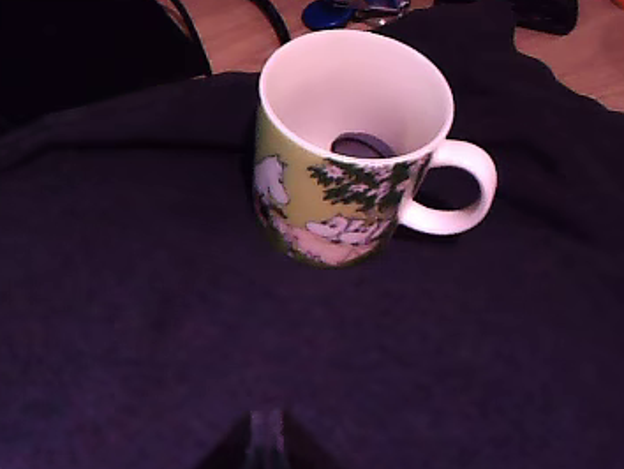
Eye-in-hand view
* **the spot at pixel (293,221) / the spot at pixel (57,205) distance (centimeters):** 11
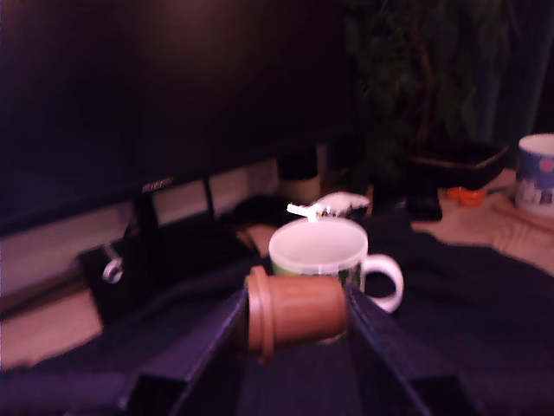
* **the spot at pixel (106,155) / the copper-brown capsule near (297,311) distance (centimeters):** 31
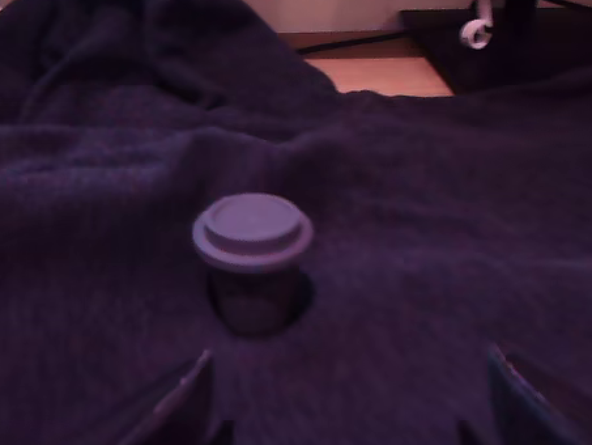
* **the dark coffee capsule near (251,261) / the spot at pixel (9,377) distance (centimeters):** 7
